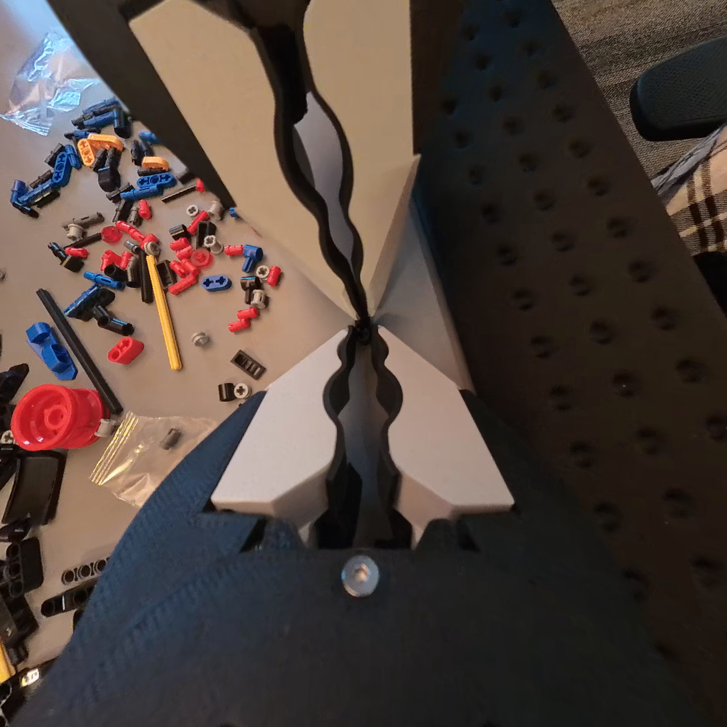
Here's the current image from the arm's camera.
Depth to the surface at (x=292, y=462), please. In centimeters, please.
7.2 centimetres
Is the surface at (x=462, y=175) or is the surface at (x=332, y=270) the farther one from the camera?
the surface at (x=462, y=175)
Range to the surface at (x=719, y=502)? In centimeters, please.
10.5 centimetres
For the surface at (x=365, y=705) and the surface at (x=234, y=75), whose distance to the camera is larger?
the surface at (x=234, y=75)
Tell me if the surface at (x=562, y=346) is nearer to the camera than 6 centimetres. Write 1 for yes and 0 for no.
0
Please compute the straight-line distance between the surface at (x=365, y=705) and the surface at (x=719, y=502). In centimeters, please.
14.0 centimetres
